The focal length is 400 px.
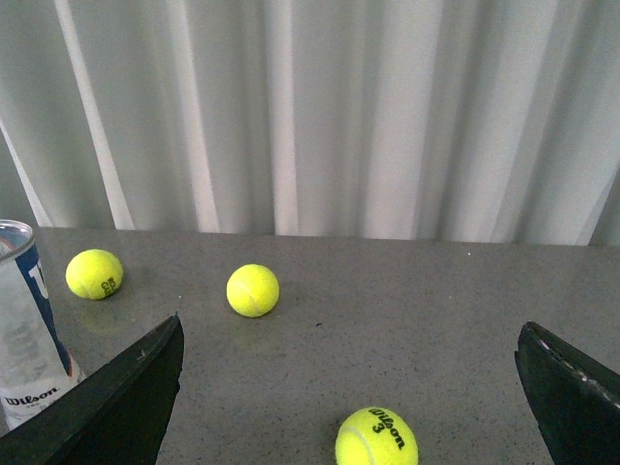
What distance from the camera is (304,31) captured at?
554 mm

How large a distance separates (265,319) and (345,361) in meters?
0.12

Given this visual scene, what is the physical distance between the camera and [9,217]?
77.4 centimetres

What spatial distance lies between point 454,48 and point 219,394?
22.21 inches

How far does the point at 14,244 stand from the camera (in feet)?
1.02

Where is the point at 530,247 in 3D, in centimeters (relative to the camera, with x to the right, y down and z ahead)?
(39.1, 2.7, 70.6)

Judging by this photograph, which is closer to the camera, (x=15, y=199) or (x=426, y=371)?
(x=426, y=371)

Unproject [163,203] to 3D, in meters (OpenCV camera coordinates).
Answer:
(-0.276, -0.055, 0.754)

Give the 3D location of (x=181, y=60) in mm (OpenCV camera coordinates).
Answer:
(-188, -252, 588)

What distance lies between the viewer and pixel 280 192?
699 mm

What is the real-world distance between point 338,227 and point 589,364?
2.231 ft

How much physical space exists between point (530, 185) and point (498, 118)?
0.17 m

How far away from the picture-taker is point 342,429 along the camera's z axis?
0.34 meters

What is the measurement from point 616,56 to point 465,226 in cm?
32.1

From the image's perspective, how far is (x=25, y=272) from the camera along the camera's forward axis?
0.29m

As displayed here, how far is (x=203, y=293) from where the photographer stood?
1.900ft

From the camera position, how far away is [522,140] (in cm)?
61.9

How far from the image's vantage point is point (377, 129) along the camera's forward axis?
638 millimetres

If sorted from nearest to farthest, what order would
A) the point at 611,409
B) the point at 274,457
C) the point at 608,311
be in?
the point at 611,409
the point at 274,457
the point at 608,311

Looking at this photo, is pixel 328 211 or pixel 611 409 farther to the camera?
pixel 328 211

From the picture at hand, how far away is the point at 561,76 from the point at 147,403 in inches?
27.94

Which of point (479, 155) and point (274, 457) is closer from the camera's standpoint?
point (274, 457)

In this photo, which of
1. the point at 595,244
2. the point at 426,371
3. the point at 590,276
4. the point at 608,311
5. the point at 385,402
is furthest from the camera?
the point at 595,244
